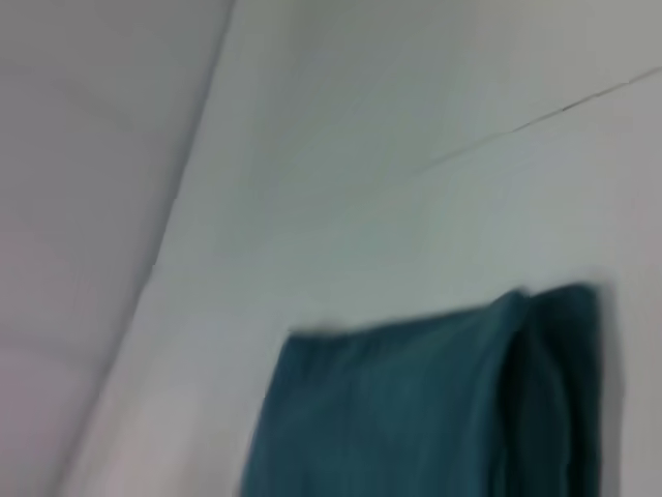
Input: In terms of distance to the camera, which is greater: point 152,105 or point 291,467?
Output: point 152,105
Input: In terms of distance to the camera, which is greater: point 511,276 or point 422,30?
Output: point 422,30
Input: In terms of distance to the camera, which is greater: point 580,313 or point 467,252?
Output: point 467,252
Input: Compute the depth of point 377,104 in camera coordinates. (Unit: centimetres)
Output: 62.5 centimeters
